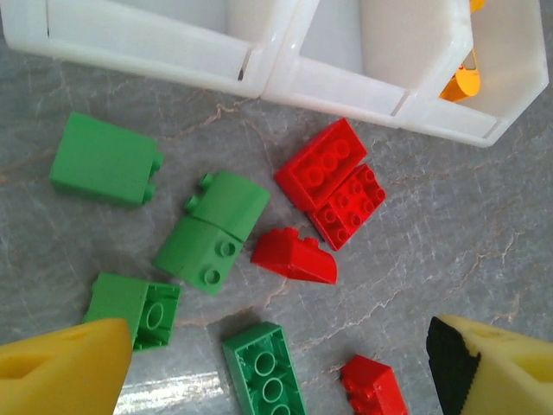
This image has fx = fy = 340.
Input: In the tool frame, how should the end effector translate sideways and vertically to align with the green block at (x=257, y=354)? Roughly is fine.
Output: To center the green block at (x=257, y=354) on the tool axis, the gripper moves 1 centimetre left and 8 centimetres down.
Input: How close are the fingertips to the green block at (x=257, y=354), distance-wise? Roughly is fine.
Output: Measured from the fingertips, the green block at (x=257, y=354) is 10 centimetres away.
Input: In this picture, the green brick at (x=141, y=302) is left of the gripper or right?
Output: Compared with the jaws, the green brick at (x=141, y=302) is off to the left.
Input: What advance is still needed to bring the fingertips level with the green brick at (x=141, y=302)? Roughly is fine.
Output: The approach-axis offset between the TCP and the green brick at (x=141, y=302) is 5 centimetres.
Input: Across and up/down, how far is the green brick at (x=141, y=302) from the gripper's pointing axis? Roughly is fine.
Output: The in-plane displacement from the gripper axis to the green brick at (x=141, y=302) amounts to 6 centimetres left and 3 centimetres down.
